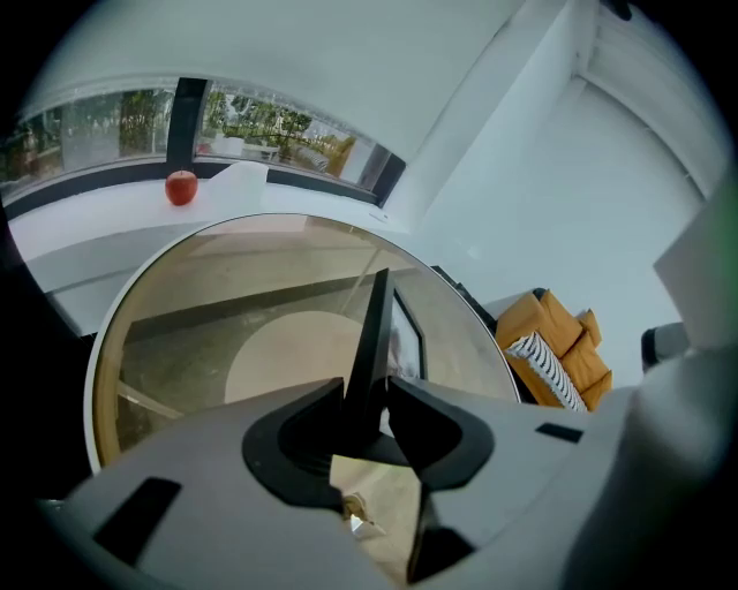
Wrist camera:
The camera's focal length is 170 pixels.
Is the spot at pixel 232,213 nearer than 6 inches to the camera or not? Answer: No.
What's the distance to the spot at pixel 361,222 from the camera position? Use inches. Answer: Approximately 24.9 inches.
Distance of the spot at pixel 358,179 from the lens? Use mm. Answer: Approximately 961 millimeters.
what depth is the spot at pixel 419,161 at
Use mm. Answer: Approximately 722 millimeters.
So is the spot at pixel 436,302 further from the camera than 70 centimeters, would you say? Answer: No.
